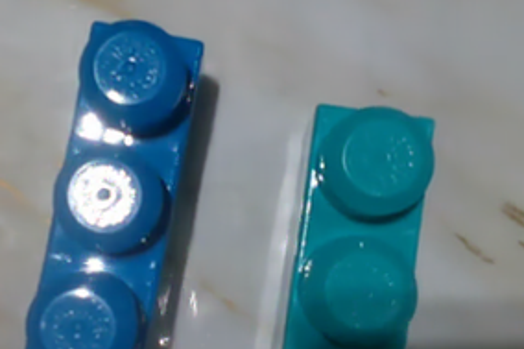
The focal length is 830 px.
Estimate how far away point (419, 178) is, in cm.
18.5
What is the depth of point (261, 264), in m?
0.254
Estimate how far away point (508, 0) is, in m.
0.259
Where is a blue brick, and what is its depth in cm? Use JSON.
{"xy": [95, 305], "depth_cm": 19.8}
